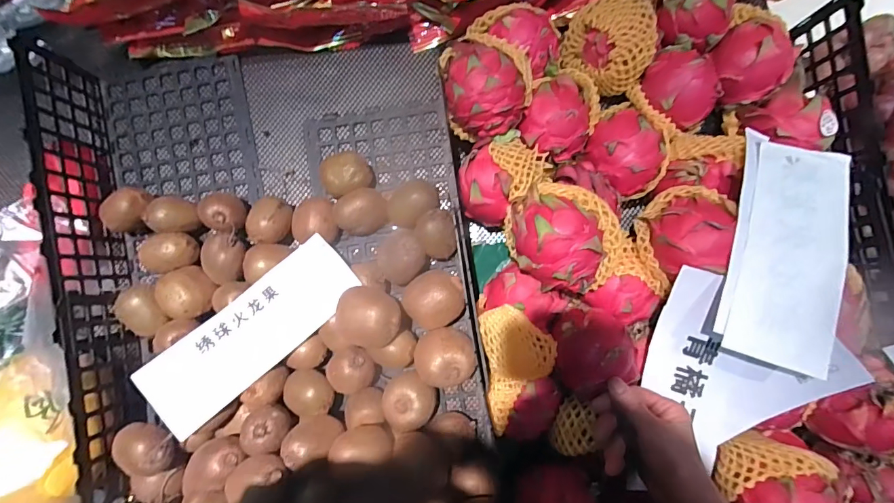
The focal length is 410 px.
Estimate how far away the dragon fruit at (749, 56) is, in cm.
50.7
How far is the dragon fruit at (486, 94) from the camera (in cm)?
48.0
